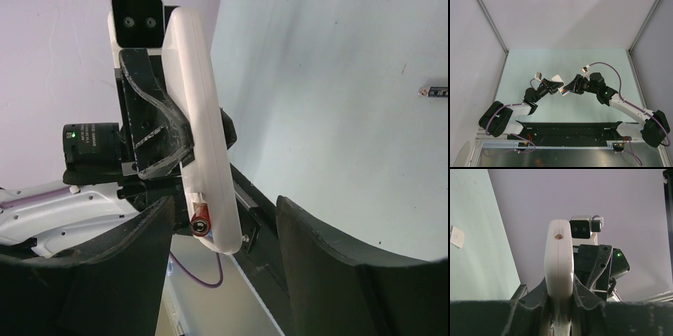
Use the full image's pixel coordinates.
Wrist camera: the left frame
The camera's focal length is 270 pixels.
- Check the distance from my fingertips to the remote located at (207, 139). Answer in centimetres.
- 4 cm
